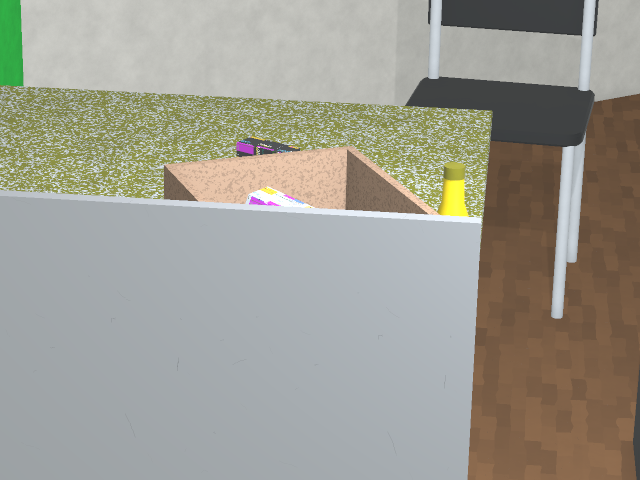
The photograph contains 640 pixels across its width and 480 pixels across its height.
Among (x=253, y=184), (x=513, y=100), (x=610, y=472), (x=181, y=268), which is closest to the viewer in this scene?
(x=181, y=268)

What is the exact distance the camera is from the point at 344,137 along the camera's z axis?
346.7cm

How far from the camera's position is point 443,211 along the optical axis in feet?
8.533

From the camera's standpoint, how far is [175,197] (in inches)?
107.19

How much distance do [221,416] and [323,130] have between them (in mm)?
1294

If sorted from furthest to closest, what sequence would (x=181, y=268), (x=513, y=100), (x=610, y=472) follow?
(x=513, y=100)
(x=610, y=472)
(x=181, y=268)

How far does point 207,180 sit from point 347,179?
22.4 centimetres

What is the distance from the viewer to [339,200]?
2.874 meters

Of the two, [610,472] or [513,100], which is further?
[513,100]

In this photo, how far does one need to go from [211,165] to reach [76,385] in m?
0.578

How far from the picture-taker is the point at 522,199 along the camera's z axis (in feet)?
17.317

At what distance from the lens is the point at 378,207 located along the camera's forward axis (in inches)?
108.46

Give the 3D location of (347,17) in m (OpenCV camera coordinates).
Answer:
(0.082, -0.661, 5.559)

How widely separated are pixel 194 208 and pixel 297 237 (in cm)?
12.6

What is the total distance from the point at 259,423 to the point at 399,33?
3.516m

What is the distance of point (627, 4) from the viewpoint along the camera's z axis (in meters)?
6.154

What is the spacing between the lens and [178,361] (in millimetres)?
2268

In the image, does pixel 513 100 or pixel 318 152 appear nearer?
pixel 318 152

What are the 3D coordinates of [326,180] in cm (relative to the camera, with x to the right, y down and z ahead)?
(1.0, -9.1, 285.4)

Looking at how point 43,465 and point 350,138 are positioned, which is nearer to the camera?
point 43,465

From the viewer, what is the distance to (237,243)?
2.205 meters

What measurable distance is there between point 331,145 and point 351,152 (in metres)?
0.588

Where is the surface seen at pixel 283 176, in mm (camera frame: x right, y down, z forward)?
(-55, -96, 2825)
